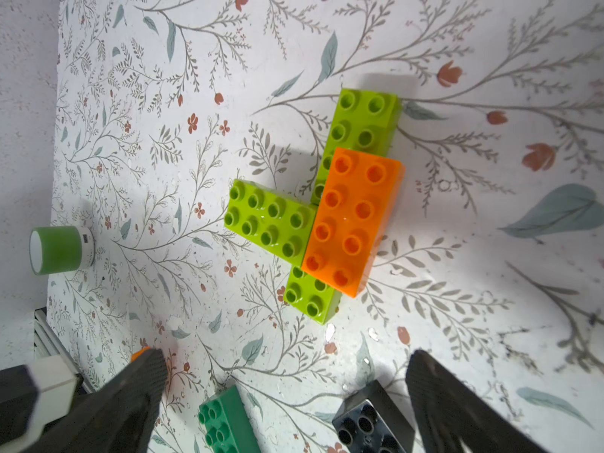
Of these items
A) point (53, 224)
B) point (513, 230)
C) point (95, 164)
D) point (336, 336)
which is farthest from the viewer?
point (53, 224)

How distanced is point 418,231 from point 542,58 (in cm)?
8.9

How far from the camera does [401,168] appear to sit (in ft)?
0.396

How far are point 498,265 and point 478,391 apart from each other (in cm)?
6.1

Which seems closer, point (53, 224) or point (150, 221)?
point (150, 221)

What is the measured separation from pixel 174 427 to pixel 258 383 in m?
0.148

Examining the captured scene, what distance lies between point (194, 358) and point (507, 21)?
0.324 metres

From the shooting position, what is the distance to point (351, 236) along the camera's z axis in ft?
0.398

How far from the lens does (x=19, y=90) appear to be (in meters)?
0.424

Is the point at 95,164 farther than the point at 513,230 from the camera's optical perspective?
Yes

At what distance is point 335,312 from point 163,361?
0.109m

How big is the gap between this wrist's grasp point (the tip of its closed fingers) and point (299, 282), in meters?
0.070

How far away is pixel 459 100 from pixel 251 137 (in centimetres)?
14.1

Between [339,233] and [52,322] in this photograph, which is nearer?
[339,233]

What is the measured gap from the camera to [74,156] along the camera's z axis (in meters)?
0.386

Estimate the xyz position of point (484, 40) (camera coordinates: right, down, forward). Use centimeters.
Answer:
(8.9, -8.5, 12.9)

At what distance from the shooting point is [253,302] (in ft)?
0.689

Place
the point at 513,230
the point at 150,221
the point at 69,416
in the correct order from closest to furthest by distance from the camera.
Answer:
the point at 69,416, the point at 513,230, the point at 150,221

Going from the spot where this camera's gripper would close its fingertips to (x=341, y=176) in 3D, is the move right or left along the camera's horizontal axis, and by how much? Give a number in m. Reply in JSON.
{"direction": "right", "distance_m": 0.024}

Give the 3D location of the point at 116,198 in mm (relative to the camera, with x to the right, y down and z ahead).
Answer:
(-250, -35, 323)

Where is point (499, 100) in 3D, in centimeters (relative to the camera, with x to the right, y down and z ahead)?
(9.5, -5.7, 12.7)

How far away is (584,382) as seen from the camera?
11.8cm

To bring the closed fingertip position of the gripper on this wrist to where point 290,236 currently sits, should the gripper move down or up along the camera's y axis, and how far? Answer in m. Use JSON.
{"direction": "up", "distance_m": 0.044}

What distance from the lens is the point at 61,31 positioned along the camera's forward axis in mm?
398

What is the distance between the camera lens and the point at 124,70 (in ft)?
0.987

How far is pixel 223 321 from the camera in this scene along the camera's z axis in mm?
229

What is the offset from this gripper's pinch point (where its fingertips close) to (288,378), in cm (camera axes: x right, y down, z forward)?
(-0.5, 5.9, 9.9)
